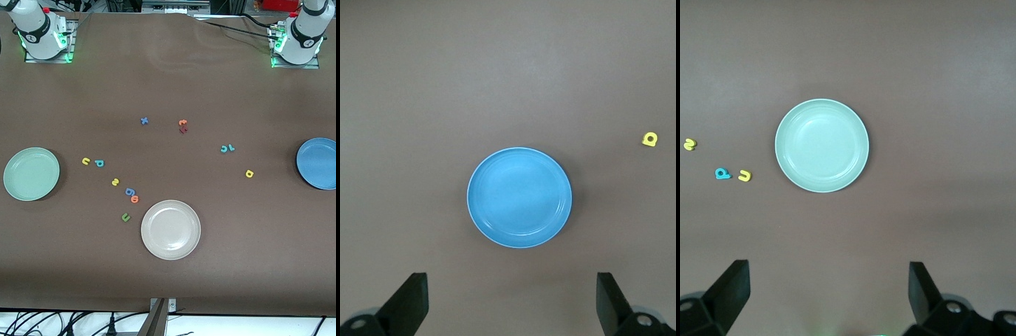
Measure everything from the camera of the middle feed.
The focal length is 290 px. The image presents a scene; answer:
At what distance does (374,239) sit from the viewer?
0.610 metres

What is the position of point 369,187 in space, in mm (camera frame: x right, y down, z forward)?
(-274, 38, 589)

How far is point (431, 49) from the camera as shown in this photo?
52.9 cm

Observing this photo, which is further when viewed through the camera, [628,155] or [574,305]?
[574,305]

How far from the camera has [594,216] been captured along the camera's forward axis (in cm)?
55.6

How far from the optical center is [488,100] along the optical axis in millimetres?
535

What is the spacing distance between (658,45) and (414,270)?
647 millimetres

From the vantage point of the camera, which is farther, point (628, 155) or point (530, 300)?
point (530, 300)

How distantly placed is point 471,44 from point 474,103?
0.337 ft

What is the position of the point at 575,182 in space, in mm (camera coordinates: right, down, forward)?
(132, 29, 547)

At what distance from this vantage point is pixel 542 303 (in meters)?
0.602

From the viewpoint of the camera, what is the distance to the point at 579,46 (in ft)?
1.645

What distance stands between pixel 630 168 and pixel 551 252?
230mm

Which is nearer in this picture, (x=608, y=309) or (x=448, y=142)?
(x=608, y=309)

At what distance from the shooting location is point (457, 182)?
0.570 meters

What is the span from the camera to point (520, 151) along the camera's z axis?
0.531 metres

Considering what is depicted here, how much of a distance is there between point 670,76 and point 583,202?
282 mm

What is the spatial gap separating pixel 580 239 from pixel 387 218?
0.393 meters

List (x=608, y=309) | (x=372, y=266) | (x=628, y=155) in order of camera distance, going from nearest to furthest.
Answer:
(x=608, y=309), (x=628, y=155), (x=372, y=266)

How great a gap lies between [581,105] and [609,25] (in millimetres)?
147

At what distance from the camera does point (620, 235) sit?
1.831 ft

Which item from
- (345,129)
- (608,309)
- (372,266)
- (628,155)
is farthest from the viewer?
(372,266)

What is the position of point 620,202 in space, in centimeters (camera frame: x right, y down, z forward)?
(22.1, 6.8, 54.6)
